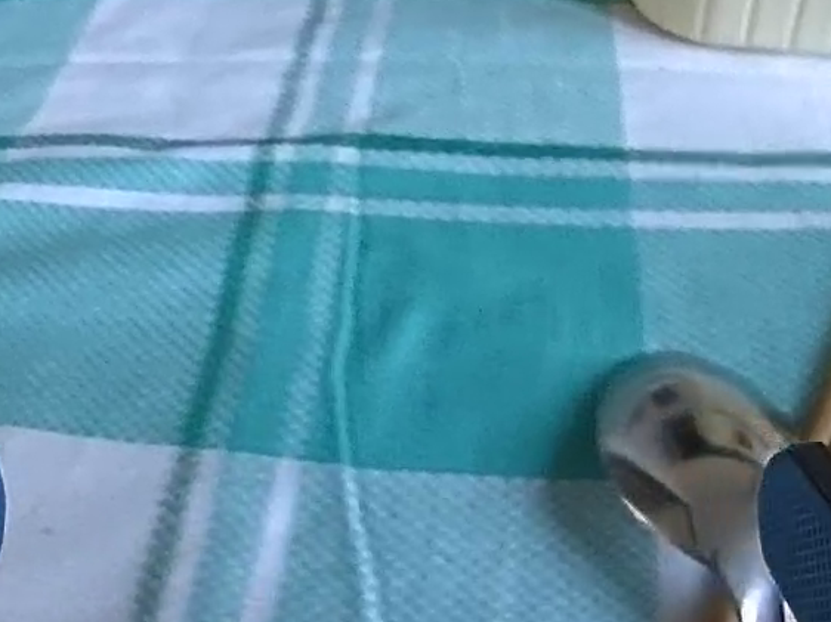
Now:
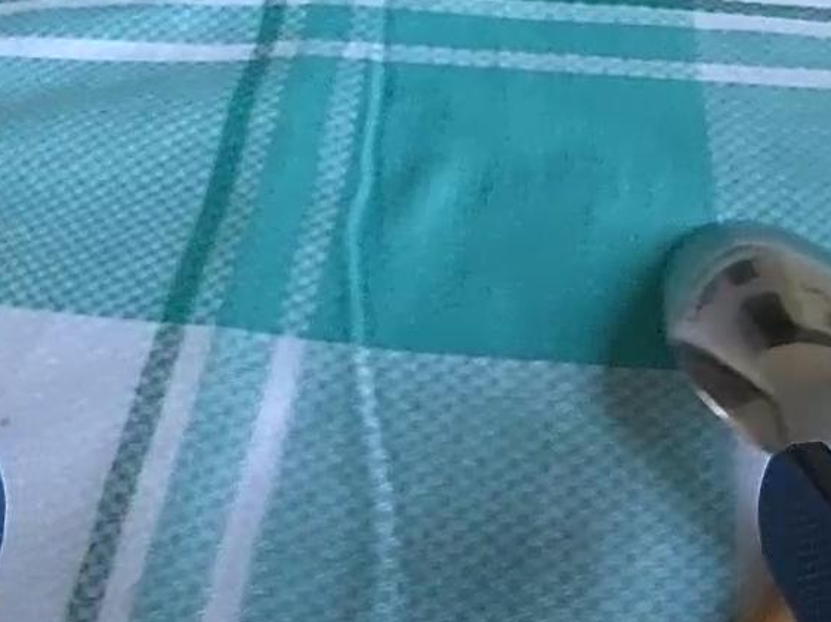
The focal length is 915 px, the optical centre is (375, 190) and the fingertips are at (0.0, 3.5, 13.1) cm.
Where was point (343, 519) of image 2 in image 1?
[339, 607]
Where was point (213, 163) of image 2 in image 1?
[216, 307]
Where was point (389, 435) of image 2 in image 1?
[373, 538]
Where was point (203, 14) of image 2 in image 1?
[200, 167]
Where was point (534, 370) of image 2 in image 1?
[490, 483]
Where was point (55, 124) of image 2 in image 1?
[74, 269]
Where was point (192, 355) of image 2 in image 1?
[208, 475]
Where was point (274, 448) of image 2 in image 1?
[279, 550]
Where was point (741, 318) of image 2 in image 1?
[662, 435]
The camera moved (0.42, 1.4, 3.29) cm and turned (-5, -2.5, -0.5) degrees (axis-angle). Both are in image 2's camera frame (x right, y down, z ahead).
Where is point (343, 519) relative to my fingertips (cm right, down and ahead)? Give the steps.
Match in image 1: (339, 607)
Lens distortion: too large to triangulate
Depth ≈ 13.2 cm
Right of the camera ≈ -0.5 cm
Down from the camera ≈ 5.0 cm
From the fingertips = (right, down, depth) − fingertips = (-0.5, 5.0, 13.2) − (0.0, 3.5, 13.1) = (-0.5, 1.5, 0.1) cm
Between the fingers? maybe
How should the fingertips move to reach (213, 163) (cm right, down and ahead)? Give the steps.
Match in image 1: (216, 307)
Lens distortion: small
Without the rotation = (216, 307) rotated by (5, 2.5, 0.5) degrees = (257, 225)
Parallax in y = 225 − 163 = 62 px
Pixels from centre = 225 − 190 = 35 px
Depth = (focal length × move down − pixels from centre × move ahead) ÷ parallax = (915 × 1.4 − 35 × 3.29) ÷ 62 = (1281 − 115.15) ÷ 62 = 1165.85 ÷ 62 = 18.8 cm
Right of the camera = (x − centre x) × depth ÷ focal length = (213 − 375) × 18.8 ÷ 915 = -3.3 cm
Down from the camera = (y − centre y) × depth ÷ focal length = (163 − 190) × 18.8 ÷ 915 = -0.6 cm
From the fingertips = (right, down, depth) − fingertips = (-3.3, -0.6, 18.8) − (0.0, 3.5, 13.1) = (-3.3, -4.1, 5.7) cm
Between the fingers? no
